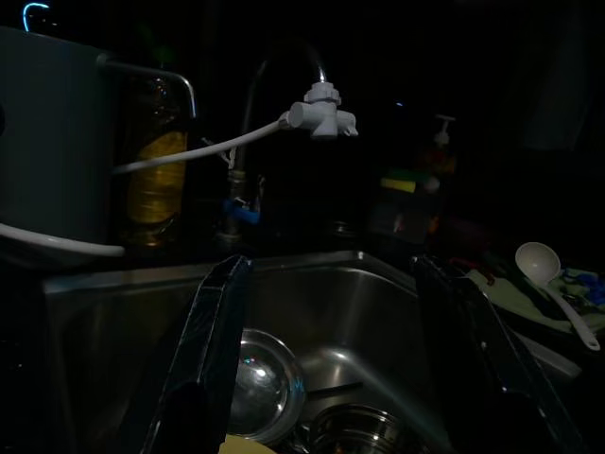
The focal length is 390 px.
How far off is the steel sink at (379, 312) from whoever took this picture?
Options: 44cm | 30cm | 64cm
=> 64cm
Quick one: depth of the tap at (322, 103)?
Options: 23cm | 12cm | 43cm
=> 43cm
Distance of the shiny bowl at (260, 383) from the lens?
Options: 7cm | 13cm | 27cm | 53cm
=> 53cm
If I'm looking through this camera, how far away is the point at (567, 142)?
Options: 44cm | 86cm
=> 86cm
